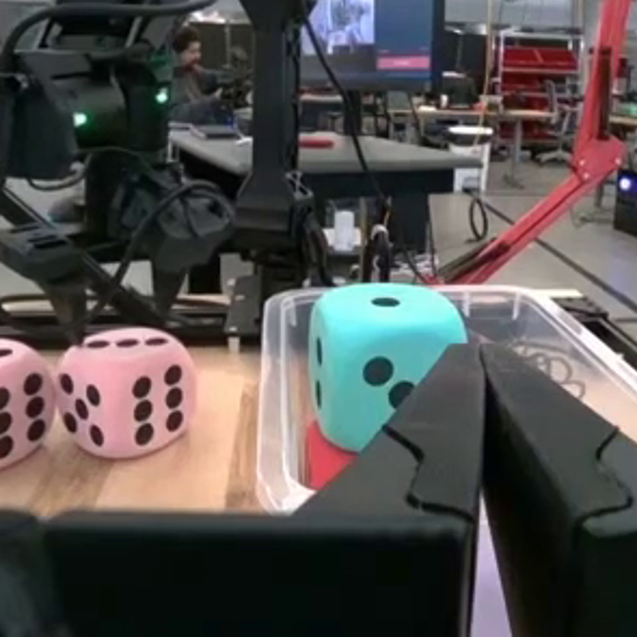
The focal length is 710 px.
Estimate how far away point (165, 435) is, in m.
0.55
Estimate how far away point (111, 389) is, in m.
0.51
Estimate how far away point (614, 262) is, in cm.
426.5
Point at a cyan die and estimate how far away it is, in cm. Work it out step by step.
Pixel: (383, 324)
Endpoints: (313, 402), (425, 287)
Size in the image = √((425 - 313)² + (402 - 287)²) = 161 px
Physical size ≈ 9.4 cm
Depth = focal length · physical size / size in the image = 710 · 9.4 / 161 = 41.5 cm
